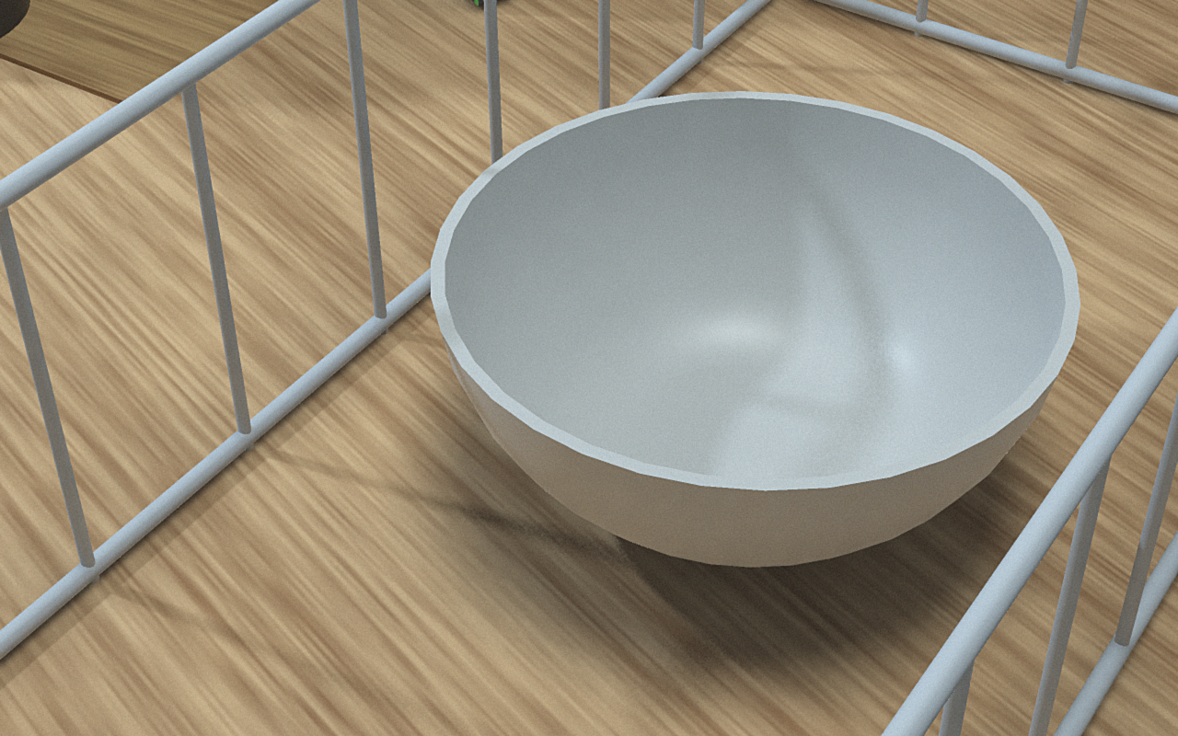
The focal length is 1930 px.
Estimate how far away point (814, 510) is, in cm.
36.0
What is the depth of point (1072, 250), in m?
0.50
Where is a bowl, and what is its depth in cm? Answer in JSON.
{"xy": [753, 320], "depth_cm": 46.5}
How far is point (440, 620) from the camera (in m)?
0.40
